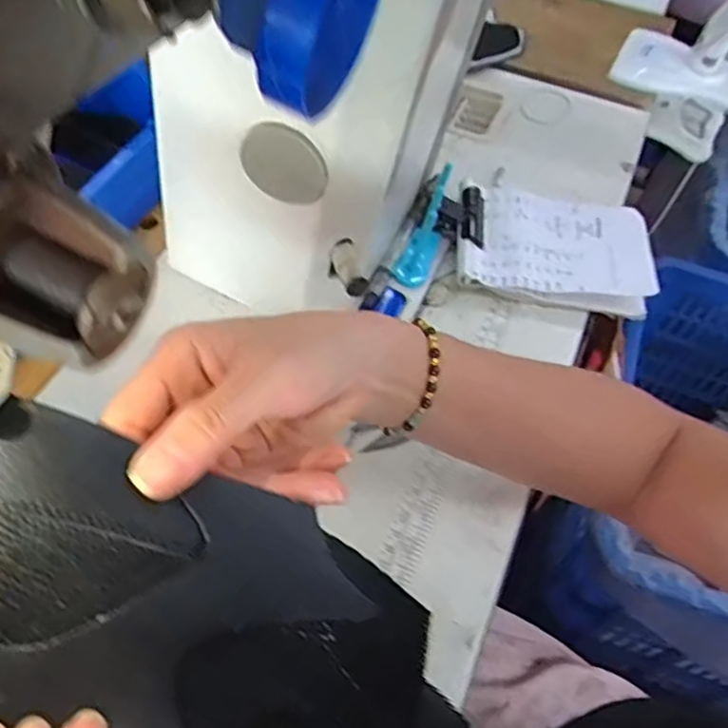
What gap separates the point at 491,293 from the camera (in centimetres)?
50.5

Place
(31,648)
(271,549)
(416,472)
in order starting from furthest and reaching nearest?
(416,472), (271,549), (31,648)

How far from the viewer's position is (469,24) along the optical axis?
15.69 inches

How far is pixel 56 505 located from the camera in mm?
198

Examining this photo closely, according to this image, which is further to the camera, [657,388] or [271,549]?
[657,388]

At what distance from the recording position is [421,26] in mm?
288

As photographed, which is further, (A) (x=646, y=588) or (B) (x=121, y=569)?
(A) (x=646, y=588)

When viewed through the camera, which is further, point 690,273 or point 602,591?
point 690,273

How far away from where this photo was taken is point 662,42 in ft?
2.408

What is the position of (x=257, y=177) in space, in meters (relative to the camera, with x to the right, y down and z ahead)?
(-0.057, -0.099, 0.358)

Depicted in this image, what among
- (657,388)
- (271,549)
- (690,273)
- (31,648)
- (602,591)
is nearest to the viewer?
(31,648)

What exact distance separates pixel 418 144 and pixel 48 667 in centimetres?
40.0

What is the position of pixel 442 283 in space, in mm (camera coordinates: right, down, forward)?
(60, -62, 519)

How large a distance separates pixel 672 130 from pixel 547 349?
1.374ft

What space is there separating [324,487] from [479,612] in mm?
180

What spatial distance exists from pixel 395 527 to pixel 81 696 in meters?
0.238

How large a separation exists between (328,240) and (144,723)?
27.9 centimetres

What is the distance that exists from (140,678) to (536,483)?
0.244 meters

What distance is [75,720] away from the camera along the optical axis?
176 millimetres

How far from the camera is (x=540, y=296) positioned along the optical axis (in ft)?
1.647

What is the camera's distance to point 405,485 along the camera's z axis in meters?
0.414

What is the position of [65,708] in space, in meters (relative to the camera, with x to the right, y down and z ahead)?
(-0.078, 0.090, 0.178)

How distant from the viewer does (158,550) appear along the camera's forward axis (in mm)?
205
